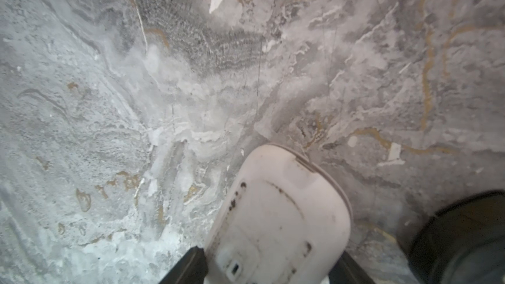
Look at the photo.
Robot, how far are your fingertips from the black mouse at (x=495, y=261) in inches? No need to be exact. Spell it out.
Three inches.
